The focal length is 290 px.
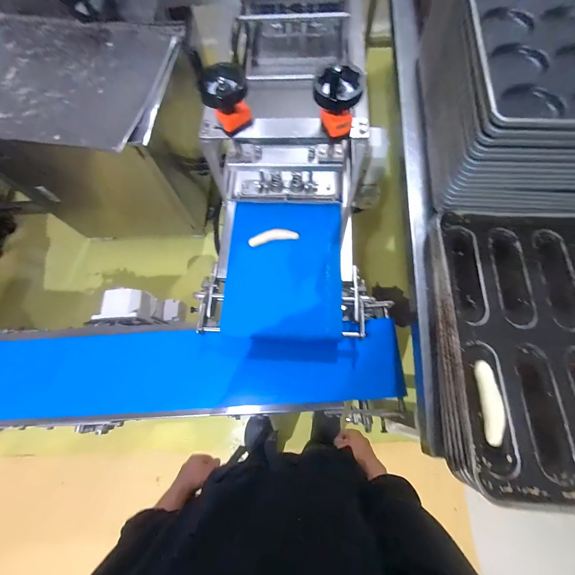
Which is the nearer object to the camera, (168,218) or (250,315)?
(250,315)

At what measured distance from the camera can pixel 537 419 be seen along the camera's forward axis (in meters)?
0.485

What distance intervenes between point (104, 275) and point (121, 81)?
40.77 inches

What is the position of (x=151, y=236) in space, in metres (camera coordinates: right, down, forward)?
(-0.928, -0.345, 1.944)

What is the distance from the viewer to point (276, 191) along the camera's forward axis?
814 mm

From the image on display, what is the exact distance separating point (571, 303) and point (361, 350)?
1.425 ft

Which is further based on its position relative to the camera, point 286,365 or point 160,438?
point 160,438

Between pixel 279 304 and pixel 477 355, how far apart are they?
0.445m

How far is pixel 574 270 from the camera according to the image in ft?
1.961

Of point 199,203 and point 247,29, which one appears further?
point 199,203

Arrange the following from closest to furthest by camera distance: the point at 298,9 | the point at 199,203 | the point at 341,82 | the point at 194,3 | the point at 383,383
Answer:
the point at 341,82, the point at 383,383, the point at 298,9, the point at 194,3, the point at 199,203

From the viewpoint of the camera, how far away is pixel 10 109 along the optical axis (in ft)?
3.090

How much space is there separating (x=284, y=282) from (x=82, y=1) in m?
1.173

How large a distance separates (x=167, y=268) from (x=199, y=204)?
0.511 metres

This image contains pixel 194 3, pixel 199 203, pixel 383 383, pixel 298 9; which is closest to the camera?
pixel 383 383

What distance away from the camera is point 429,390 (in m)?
0.565

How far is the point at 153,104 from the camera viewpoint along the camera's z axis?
914 millimetres

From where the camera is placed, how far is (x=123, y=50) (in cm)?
102.8

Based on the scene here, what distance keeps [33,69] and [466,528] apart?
2.422 m

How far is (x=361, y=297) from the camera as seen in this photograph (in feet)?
2.404

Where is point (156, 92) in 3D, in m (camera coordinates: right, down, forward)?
(-0.425, -0.630, 0.925)

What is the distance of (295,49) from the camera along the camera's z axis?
3.439ft

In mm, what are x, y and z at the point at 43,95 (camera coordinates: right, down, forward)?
(-802, -630, 941)
